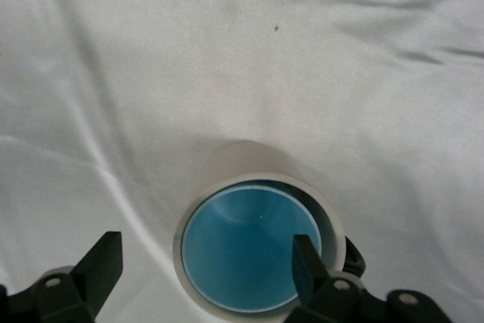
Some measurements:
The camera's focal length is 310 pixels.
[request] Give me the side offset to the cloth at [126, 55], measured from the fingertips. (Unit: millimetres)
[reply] It comes to 64 millimetres to the left.
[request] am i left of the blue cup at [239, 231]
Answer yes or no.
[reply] Yes.
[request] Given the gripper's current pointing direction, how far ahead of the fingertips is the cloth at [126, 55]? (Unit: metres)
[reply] Something like 0.076 metres.
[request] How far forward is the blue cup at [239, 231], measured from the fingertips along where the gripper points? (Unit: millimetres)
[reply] Looks like 74 millimetres.
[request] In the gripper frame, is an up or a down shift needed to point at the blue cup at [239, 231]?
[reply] It's down.
